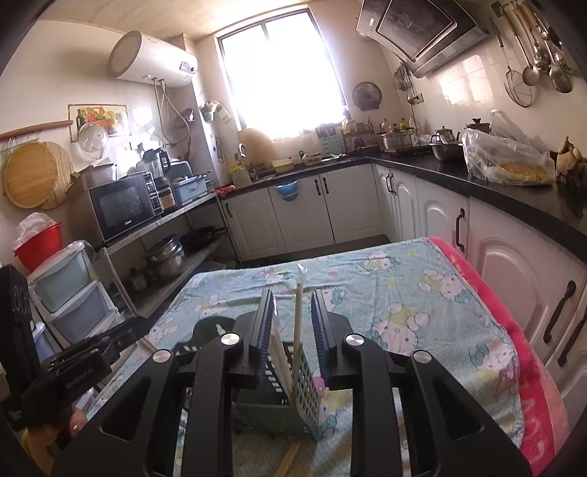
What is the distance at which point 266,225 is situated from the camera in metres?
1.85

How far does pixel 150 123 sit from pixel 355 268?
1977 mm

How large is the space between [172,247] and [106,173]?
1.889 ft

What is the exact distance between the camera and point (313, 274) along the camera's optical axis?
0.57 meters

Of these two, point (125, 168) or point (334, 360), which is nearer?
point (334, 360)

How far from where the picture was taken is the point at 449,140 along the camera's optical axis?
72.3 cm

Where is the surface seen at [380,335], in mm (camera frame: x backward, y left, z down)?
(-324, -144, 153)

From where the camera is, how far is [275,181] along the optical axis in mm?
1693

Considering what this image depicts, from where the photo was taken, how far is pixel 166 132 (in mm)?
1655

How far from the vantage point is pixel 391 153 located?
3.778 feet

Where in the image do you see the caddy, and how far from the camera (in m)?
[305,389], 0.190 m

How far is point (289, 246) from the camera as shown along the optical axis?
190.3 cm

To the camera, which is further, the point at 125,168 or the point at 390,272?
the point at 125,168

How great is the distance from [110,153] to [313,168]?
1.51 metres

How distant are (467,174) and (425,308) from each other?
14.53 inches

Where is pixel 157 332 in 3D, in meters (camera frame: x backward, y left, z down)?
(-0.476, 0.350, 0.238)

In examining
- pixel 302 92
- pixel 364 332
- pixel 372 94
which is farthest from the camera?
pixel 302 92

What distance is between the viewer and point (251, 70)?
191.2 centimetres
